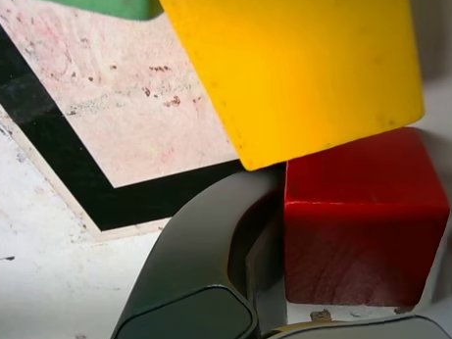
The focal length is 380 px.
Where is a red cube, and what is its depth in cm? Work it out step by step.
Location: (367, 210)
Endpoints: (284, 217), (447, 217)
Span in the image = 447 - 284 = 163 px
Physical span: about 3.8 cm
Depth = focal length * physical span / span in the image = 380 * 3.8 / 163 = 8.9 cm
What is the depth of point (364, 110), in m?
0.081
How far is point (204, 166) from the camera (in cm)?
13.6
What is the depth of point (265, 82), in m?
0.080
